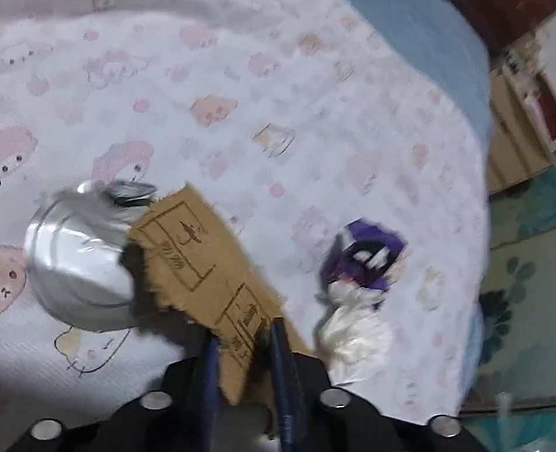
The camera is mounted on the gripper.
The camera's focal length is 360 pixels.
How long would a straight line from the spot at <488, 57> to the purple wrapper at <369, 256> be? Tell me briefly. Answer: ~151.0 centimeters
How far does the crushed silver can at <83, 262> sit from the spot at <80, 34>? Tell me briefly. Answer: I get 13.5 centimeters.
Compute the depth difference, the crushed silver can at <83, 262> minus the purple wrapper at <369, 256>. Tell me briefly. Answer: Around -5.8 centimeters, I think.
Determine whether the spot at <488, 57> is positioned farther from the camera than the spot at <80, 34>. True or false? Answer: true
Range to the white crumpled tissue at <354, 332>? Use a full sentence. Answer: The camera is 16.4 centimeters from the white crumpled tissue at <354, 332>.
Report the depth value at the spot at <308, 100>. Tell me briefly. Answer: The spot at <308, 100> sits about 24.3 centimeters away.
